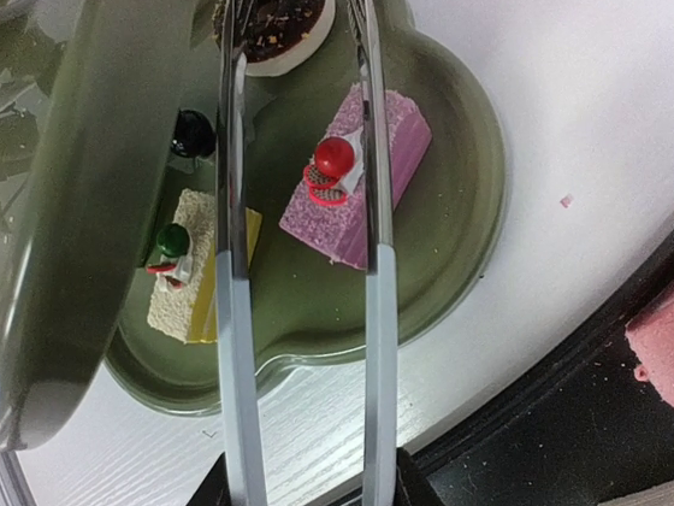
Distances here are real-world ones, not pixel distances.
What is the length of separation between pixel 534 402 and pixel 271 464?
0.405 feet

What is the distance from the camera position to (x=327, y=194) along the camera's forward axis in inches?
5.57

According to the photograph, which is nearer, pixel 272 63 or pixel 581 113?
pixel 581 113

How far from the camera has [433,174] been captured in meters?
0.169

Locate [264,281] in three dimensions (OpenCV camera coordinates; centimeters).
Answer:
(-3.4, 1.3, 19.2)

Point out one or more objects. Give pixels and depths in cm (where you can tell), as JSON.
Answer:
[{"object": "pink cake", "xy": [356, 175]}, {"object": "white slice", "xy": [188, 277], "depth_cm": 16.6}]

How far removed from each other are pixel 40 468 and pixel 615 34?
491mm

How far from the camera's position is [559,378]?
140mm

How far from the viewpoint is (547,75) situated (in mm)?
159

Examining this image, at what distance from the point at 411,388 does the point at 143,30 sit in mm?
156

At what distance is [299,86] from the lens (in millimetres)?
203

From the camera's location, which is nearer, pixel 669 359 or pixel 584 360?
pixel 669 359

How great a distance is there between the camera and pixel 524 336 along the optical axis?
15.0cm

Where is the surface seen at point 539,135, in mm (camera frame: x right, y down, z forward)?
(87, -50, 158)

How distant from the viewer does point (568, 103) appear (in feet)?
0.507

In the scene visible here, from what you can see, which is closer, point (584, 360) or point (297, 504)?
point (584, 360)

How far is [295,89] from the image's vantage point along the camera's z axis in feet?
0.666

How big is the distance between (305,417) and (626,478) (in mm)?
145
